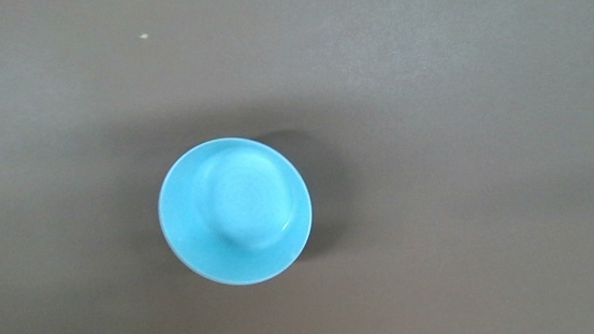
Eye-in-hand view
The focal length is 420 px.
Input: Planning a pinch grasp on the blue bowl: how wide is it?
Output: Approx. 12.5 centimetres.
Input: Estimate the distance between the camera and the blue bowl.
Output: Approx. 37.0 centimetres.
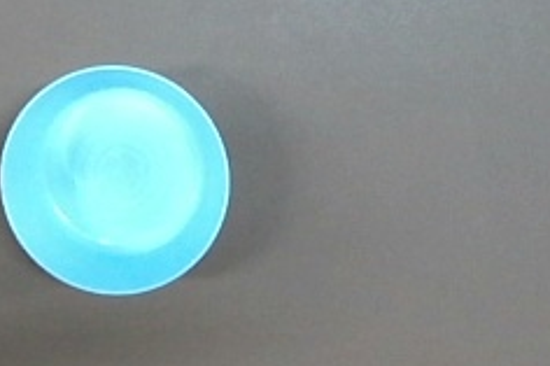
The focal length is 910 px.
Input: Estimate the distance between the camera and the blue bowl.
Output: Approx. 50.7 centimetres.
